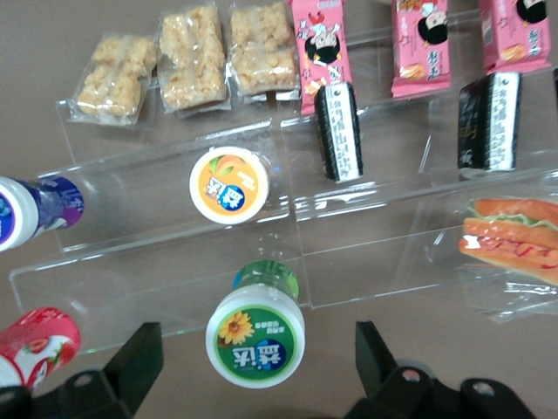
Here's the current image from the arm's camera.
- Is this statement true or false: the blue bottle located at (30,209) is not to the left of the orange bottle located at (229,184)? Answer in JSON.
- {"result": "false"}
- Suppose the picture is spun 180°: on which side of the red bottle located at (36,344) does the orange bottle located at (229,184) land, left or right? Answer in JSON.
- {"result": "left"}
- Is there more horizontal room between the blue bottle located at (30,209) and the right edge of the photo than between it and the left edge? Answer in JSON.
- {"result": "yes"}
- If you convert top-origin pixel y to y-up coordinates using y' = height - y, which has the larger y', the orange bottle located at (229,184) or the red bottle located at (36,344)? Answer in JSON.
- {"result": "the orange bottle"}
